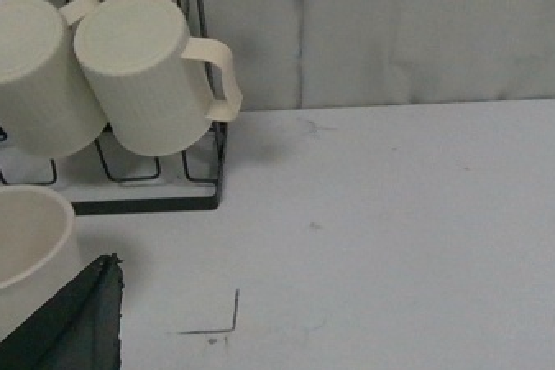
gripper advance to level with the cup at (x=10, y=50) - 0.308 metres
the cup at (x=10, y=50) left/right of gripper - left
